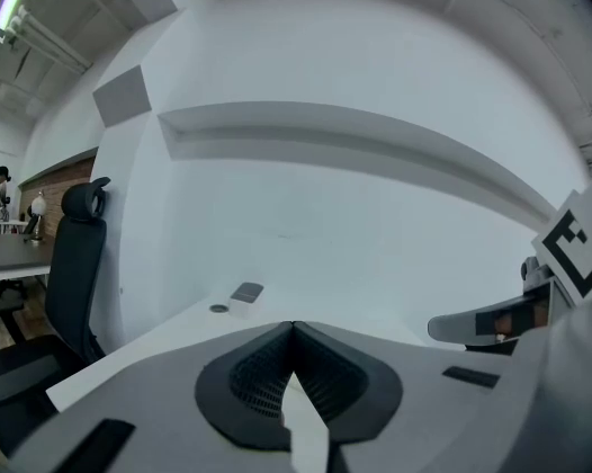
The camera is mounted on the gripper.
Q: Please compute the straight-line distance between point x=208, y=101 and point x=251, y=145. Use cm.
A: approx. 21.8 cm
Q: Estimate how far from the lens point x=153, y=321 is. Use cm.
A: approx. 56.7 cm
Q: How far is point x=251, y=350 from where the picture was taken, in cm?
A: approx. 6.9 cm
